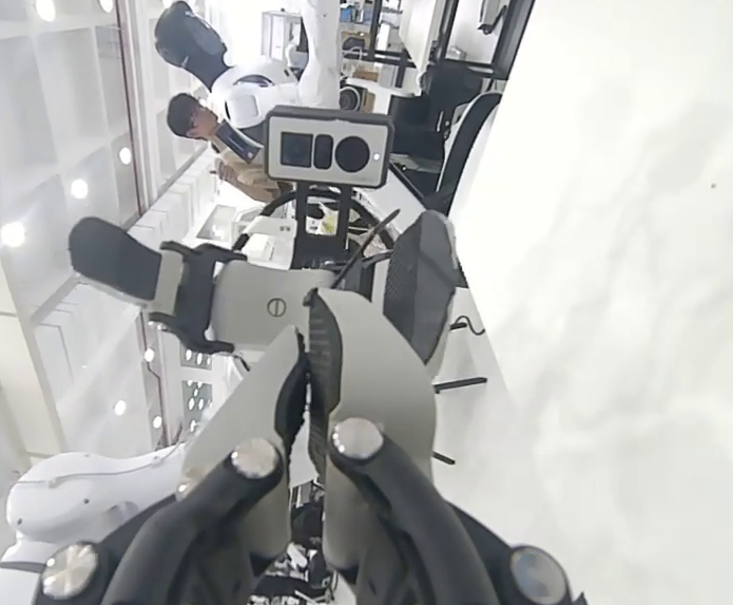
What distance is there between the surface at (x=141, y=470) and the surface at (x=583, y=486)? In inches, please. Number only.
Answer:
18.7
Which sits in front relative to the camera, the surface at (x=412, y=553) or the surface at (x=208, y=342)?
Answer:
surface at (x=412, y=553)
What's the distance to the surface at (x=133, y=109) from the camera position? In inches, please. Number only.
Answer:
182.9
